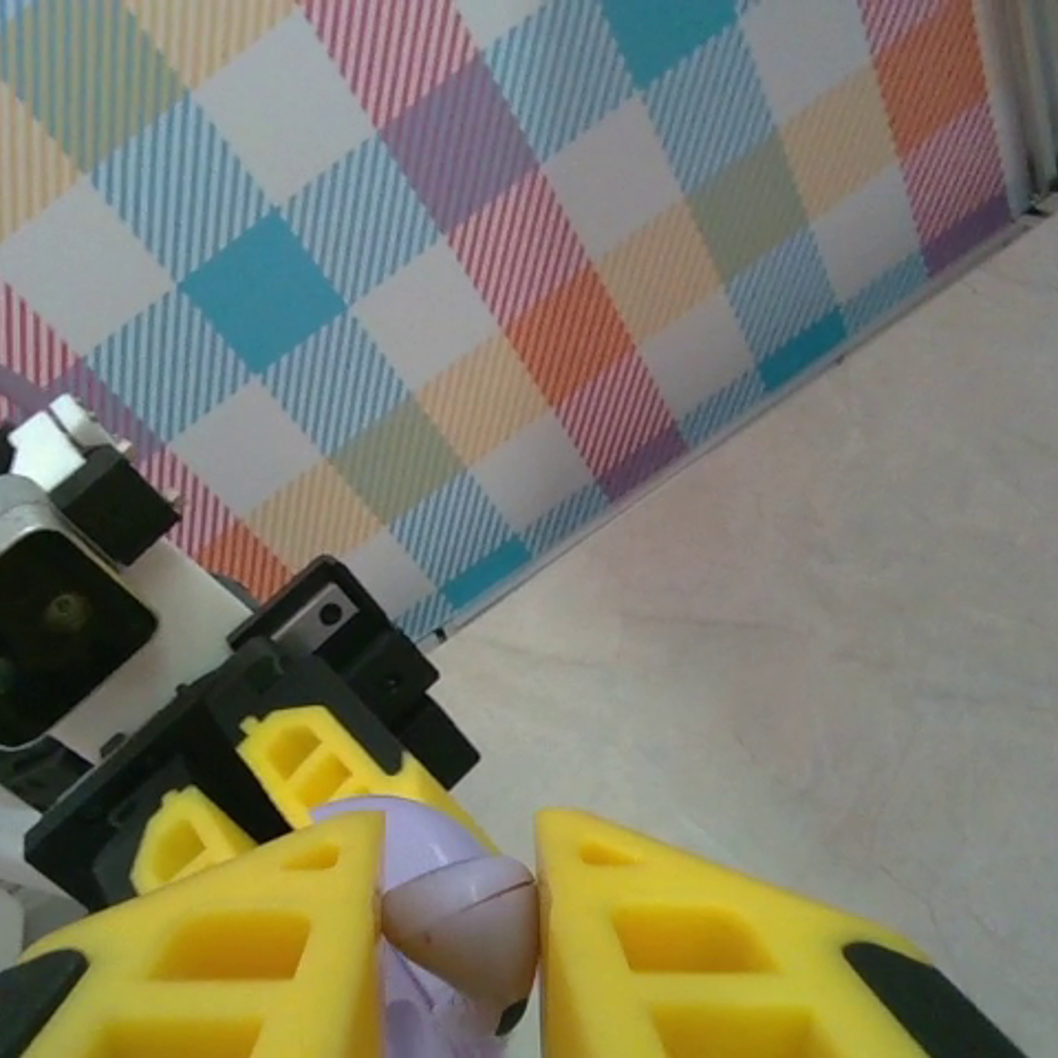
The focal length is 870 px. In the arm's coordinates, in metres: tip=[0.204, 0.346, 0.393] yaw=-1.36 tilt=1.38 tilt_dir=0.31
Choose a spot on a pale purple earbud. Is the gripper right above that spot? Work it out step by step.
Pale purple earbud: at (463, 918)
Going straight down, the gripper lands at: (459, 858)
Gap right in the image ≈ 0.002 m
Gap up in the image ≈ -0.010 m
Image right, in the arm's axes = (cos(yaw), sin(yaw)) = (cos(-1.36), sin(-1.36)) = (0.209, -0.978)
Image up, in the arm's axes = (-sin(yaw), cos(yaw)) = (0.978, 0.209)
Move = gap right * image right + gap up * image up = 0.002 * (0.209, -0.978) + (-0.010) * (0.978, 0.209) = (-0.009, -0.004) m
Target = tip + move = (0.204, 0.346) + (-0.009, -0.004) = (0.195, 0.342) m
Distance to move = sqrt((-0.009)^2 + (-0.004)^2) = 0.010 m
Lined up (within 0.02 m)? 0.010 < 0.02, so yes
